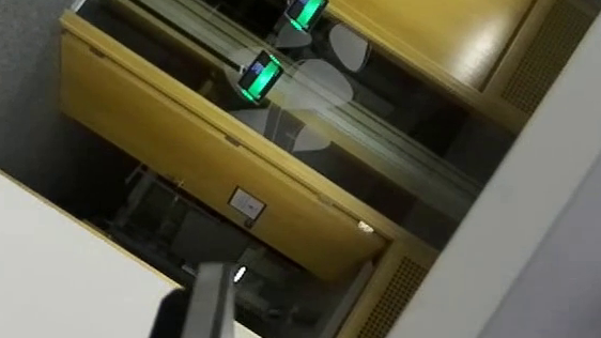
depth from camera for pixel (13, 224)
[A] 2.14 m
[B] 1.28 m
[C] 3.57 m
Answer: B
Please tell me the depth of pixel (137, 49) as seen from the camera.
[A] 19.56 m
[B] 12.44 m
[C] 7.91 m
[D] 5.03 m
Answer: D
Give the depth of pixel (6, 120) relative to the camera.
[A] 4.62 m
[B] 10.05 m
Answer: A
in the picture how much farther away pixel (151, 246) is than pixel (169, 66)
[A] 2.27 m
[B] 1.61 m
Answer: B
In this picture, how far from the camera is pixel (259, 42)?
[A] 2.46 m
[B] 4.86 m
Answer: B
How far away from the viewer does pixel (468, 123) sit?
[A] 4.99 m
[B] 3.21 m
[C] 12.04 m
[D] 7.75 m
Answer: A
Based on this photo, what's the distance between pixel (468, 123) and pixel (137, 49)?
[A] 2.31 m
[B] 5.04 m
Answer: A
